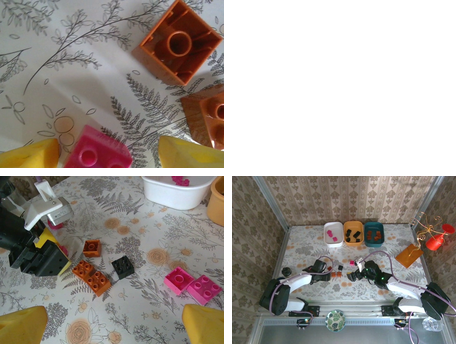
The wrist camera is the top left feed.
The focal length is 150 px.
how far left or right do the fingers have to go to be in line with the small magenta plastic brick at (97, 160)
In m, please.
left: 0.006 m
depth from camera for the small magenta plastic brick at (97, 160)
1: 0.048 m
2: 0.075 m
2
